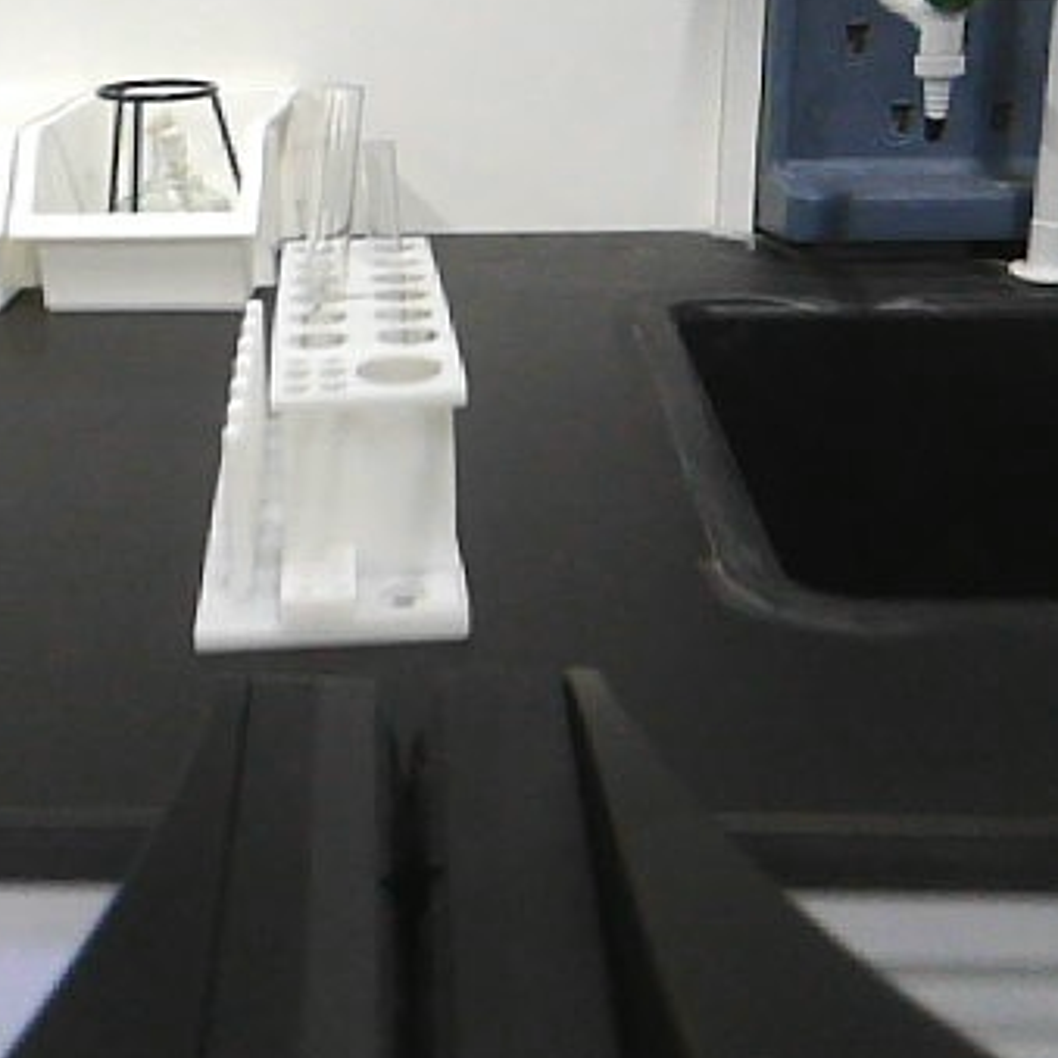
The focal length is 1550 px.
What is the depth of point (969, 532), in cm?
98.7
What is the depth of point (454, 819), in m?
0.10
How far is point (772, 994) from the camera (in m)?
0.08
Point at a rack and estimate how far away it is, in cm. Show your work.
Position in the image: (341, 460)
Endpoints: (223, 435), (454, 435)
Size in pixels = 454 - 223 = 231 px
Real size: about 8.5 cm
Depth = focal length * real size / size in pixels = 1550 * 8.5 / 231 = 57.0 cm
